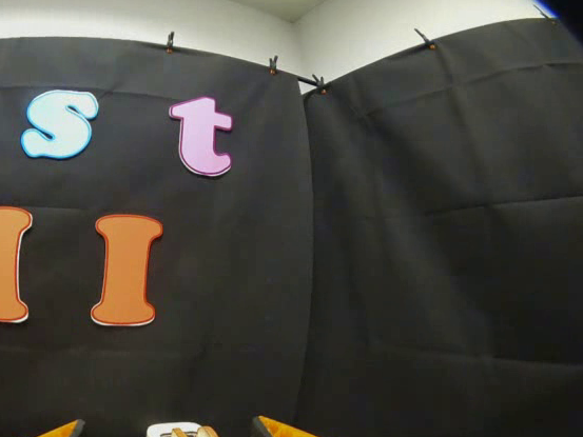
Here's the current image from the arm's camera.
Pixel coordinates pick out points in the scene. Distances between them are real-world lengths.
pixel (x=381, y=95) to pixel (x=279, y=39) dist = 65 centimeters.
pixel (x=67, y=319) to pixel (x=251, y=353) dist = 48 centimeters.
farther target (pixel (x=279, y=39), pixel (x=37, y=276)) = Pixel (x=279, y=39).
